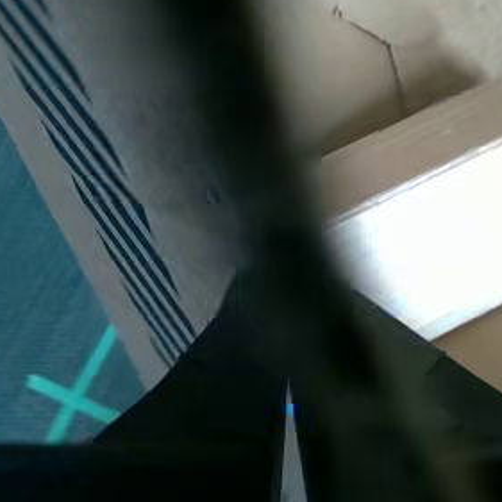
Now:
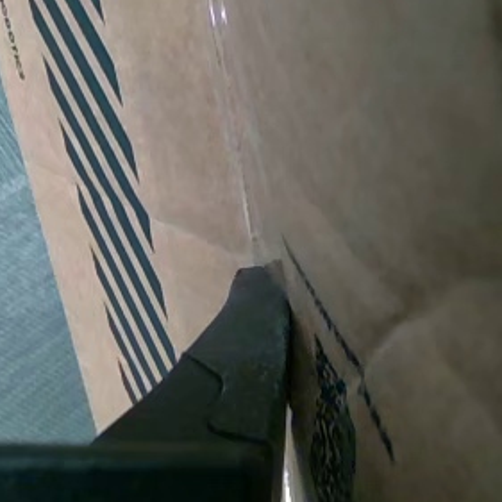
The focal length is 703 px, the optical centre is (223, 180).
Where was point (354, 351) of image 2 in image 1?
on the gripper
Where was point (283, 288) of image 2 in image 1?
on the gripper
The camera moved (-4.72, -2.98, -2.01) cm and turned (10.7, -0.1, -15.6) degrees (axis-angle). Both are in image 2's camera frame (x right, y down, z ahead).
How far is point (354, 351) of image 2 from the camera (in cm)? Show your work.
In image 1: it moves with the camera, so can't triangulate
Estimated depth ≈ 7.3 cm
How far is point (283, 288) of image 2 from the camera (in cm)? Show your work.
In image 1: it moves with the camera, so can't triangulate
Estimated depth ≈ 9.5 cm
